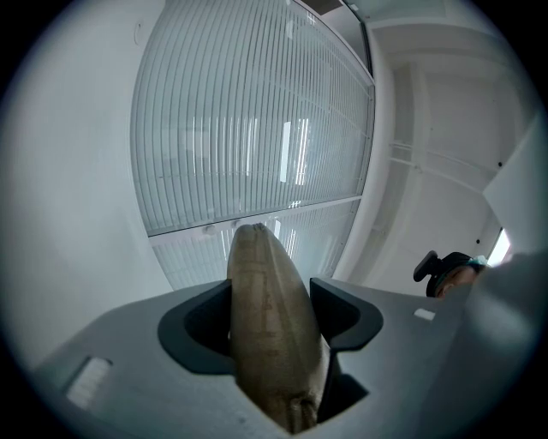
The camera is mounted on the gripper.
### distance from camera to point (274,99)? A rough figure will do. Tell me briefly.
About 37 cm.

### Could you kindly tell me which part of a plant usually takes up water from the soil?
The roots

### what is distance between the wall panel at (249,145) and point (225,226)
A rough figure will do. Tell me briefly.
Roughly 28 cm in a straight line.

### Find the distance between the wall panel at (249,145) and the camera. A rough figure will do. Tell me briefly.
About 39 cm from the camera.

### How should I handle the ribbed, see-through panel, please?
Avoid knocking or pressing hard on it, as it could crack or get scratched.

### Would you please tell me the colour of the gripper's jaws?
Black

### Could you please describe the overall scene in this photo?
A wide-angle view from a gripper shows a long, tapered item between its dark jaws. Beyond it are pale walls and a large ribbed, see-through panel with a light frame. Part of a person wearing something dark on their head appears at the right.

